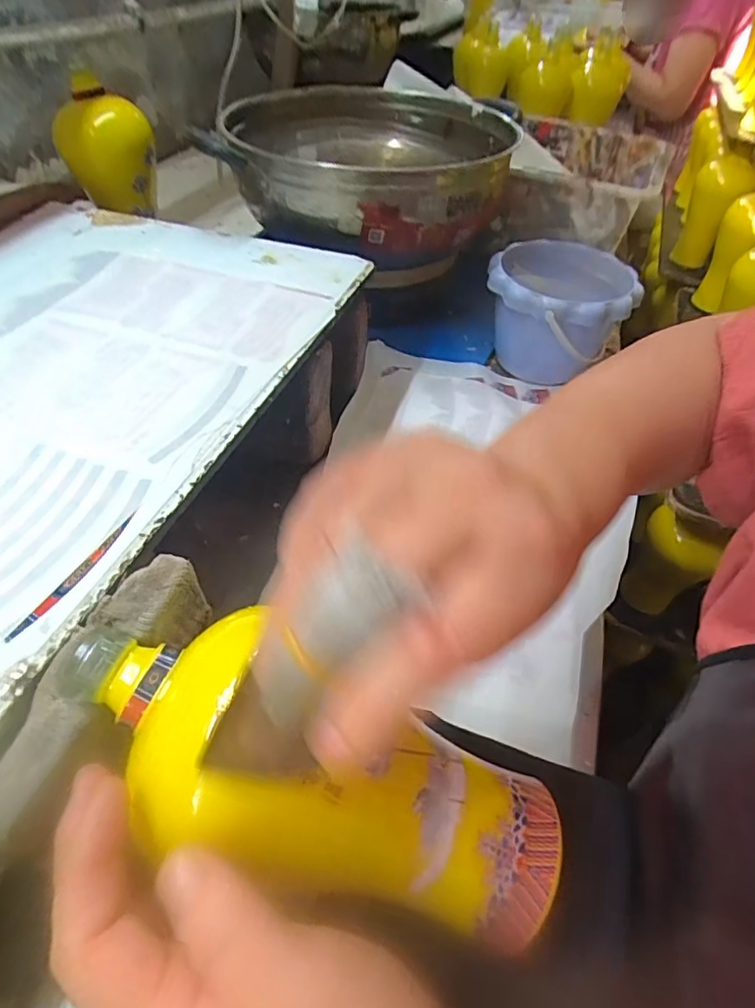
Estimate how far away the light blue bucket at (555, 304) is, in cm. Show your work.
Edges: (488, 289), (644, 289)
Real size ≈ 17.4 cm
Size in pixels = 644 - 488 = 156 px
Focal length ≈ 540 px
Distance from the camera = focal length * real size / size in pixels = 540 * 17.4 / 156 = 60.2 cm
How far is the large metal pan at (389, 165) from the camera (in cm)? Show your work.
Edges: (220, 151), (504, 190)
Real size ≈ 33.7 cm
Size in pixels = sqrt((504 - 220)^2 + (190 - 151)^2) = 287 px
Distance from the camera = focal length * real size / size in pixels = 540 * 33.7 / 287 = 63.4 cm
